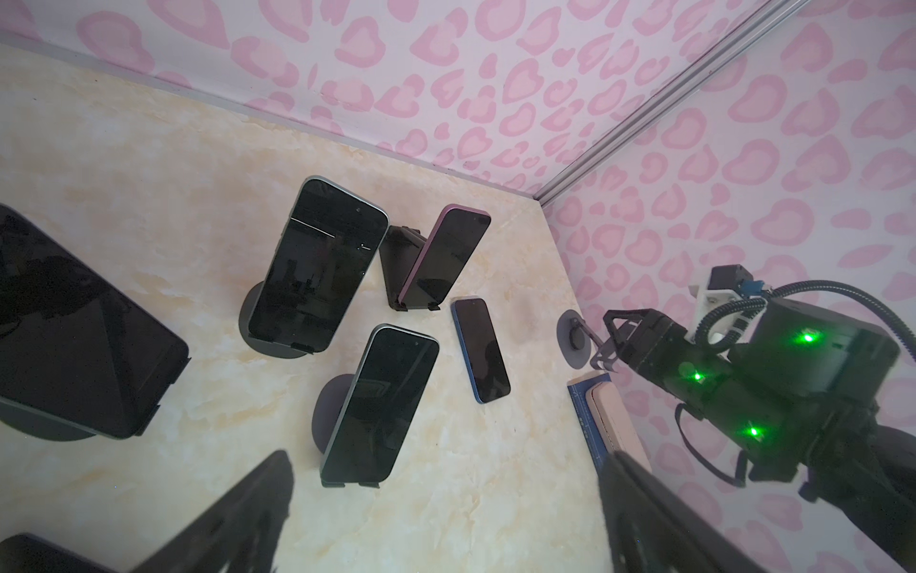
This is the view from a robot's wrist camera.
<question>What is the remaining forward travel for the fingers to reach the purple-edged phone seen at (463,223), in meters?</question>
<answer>0.293 m</answer>
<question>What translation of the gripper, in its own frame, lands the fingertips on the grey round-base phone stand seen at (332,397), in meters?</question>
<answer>left 0.118 m; down 0.165 m; forward 0.197 m</answer>
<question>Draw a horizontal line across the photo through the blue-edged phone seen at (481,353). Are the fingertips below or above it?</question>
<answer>below</answer>
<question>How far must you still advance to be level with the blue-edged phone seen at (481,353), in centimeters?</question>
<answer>33.0 cm</answer>
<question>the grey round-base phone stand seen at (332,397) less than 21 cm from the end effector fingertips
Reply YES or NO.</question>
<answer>NO</answer>
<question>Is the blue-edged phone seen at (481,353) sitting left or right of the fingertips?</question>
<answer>right</answer>
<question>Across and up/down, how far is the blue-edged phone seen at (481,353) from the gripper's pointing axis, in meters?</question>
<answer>right 0.059 m; down 0.214 m</answer>
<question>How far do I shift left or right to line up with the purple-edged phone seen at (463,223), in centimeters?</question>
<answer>right 2.4 cm</answer>
